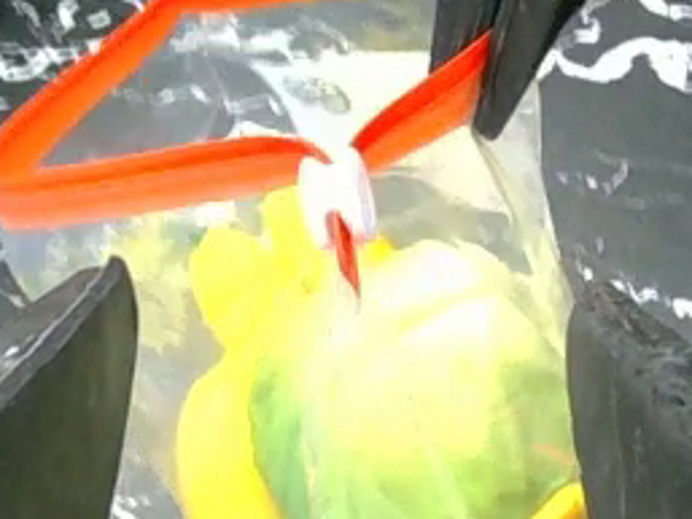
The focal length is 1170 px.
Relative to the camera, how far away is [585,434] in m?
0.14

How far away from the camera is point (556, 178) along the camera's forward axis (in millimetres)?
524

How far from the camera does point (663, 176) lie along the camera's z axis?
51.3 centimetres

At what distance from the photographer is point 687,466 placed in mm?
98

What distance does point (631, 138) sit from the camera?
52.4 centimetres

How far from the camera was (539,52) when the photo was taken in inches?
8.43

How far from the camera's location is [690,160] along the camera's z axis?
0.51 m
